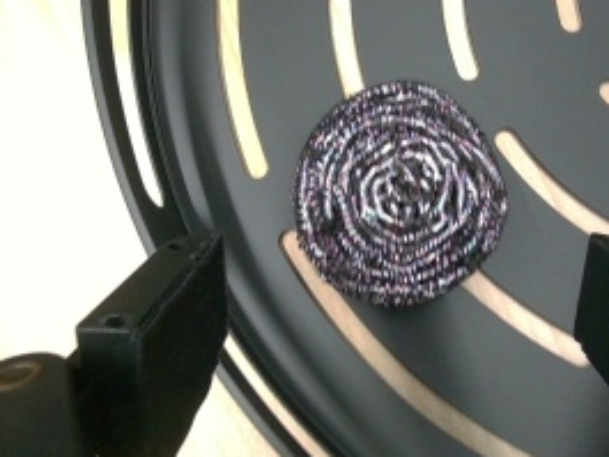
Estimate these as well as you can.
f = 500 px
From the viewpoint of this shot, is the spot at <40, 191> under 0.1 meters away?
No
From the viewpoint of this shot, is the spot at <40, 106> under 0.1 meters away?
No
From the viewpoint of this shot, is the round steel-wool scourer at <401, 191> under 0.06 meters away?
No
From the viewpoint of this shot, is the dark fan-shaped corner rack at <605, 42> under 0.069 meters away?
No
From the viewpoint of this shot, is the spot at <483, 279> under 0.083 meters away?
No
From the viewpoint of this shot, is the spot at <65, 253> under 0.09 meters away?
No
